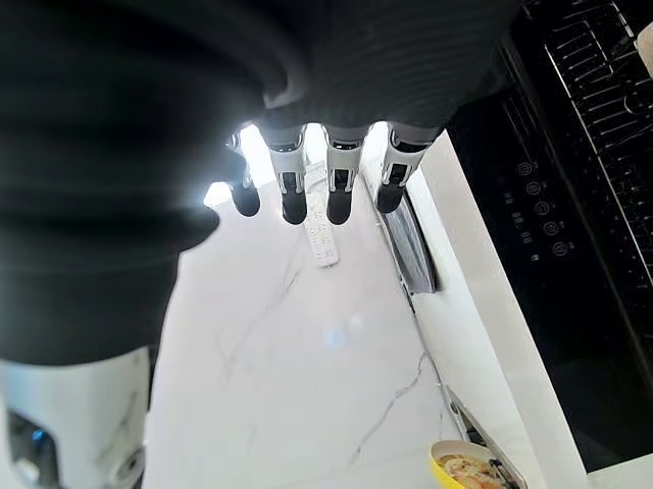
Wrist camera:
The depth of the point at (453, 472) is 52.0 cm.
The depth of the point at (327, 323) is 90.7 cm.
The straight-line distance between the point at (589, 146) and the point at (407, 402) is 70.2 cm.
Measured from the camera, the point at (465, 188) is 35.0 cm away.
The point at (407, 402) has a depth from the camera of 85.5 cm.
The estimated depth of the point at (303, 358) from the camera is 91.0 cm.
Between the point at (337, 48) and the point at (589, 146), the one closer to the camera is the point at (337, 48).
